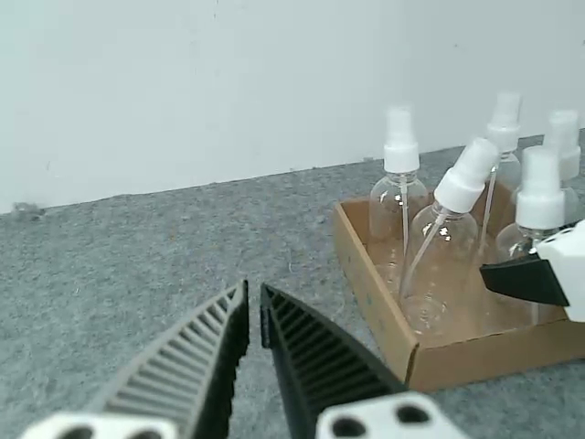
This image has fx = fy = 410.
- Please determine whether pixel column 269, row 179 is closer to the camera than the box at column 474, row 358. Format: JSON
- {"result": false}
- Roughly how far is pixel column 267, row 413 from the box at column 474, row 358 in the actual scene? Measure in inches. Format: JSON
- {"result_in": 4.7}
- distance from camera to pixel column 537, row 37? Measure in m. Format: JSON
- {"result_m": 0.455}
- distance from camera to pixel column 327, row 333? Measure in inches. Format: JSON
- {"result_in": 4.1}
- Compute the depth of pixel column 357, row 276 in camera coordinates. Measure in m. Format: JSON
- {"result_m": 0.287}
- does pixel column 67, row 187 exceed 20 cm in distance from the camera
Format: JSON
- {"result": true}
